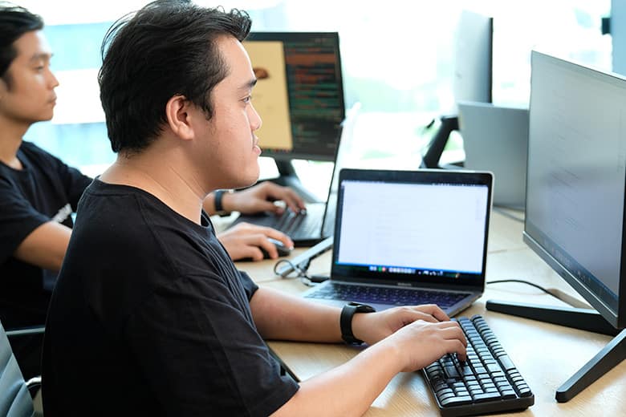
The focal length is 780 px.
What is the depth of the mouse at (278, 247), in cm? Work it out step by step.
Opposite edges: (260, 249), (290, 249)
True size ≈ 7.6 cm
Apparent size = 290 − 260 = 30 px
Depth = focal length × true size / apparent size = 780 × 7.6 / 30 = 197.6 cm
